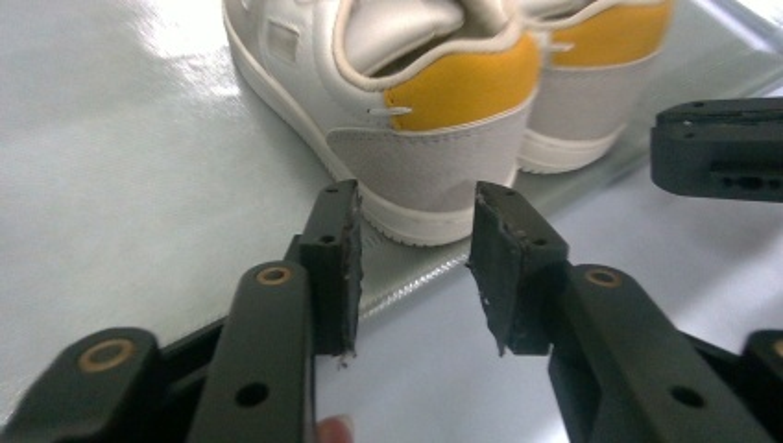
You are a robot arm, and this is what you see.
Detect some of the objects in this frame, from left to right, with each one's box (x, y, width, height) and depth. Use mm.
- white sneaker: [223, 0, 316, 245], 103 mm
- white sneaker: [517, 0, 157, 174], 127 mm

